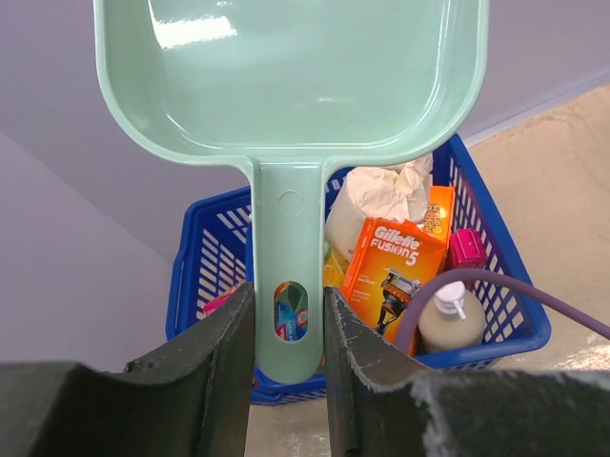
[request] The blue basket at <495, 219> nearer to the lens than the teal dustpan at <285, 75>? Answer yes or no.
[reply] No
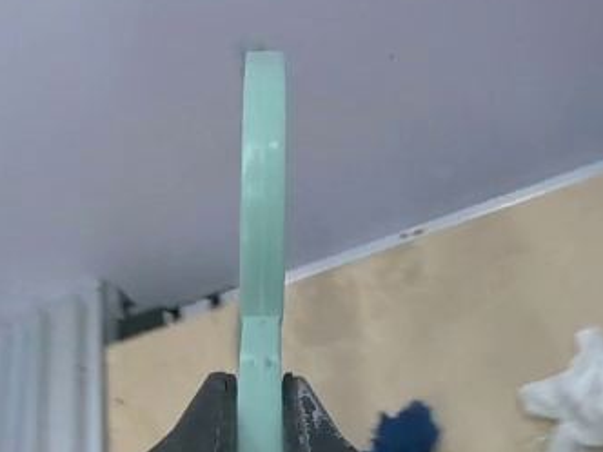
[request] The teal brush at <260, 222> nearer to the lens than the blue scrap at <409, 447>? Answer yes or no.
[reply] Yes
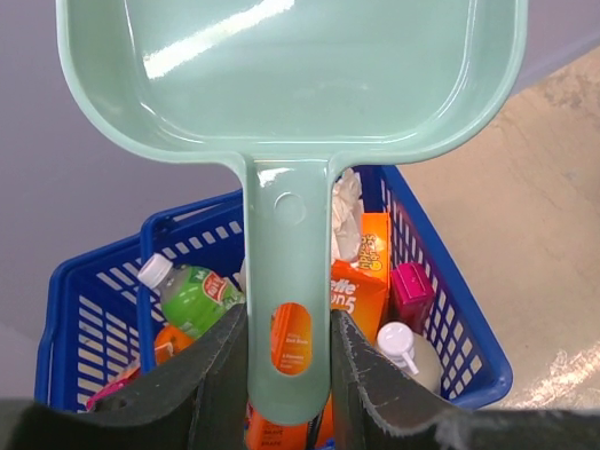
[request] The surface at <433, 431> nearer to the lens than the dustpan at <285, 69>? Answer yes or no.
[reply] Yes
